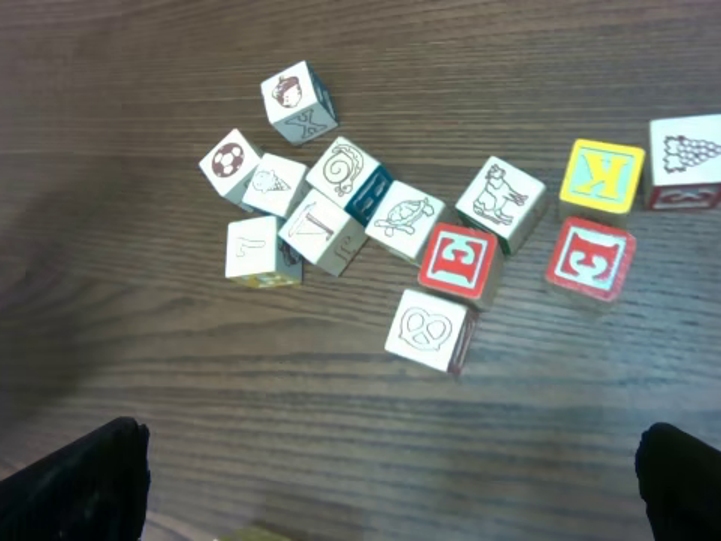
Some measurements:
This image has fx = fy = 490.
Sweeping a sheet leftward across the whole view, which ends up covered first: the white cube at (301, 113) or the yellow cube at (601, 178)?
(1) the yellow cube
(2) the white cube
(1) the yellow cube
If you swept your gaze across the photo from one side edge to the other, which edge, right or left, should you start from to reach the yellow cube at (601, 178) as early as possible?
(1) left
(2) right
(2) right
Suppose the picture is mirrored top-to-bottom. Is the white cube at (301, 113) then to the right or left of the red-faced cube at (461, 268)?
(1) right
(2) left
(2) left
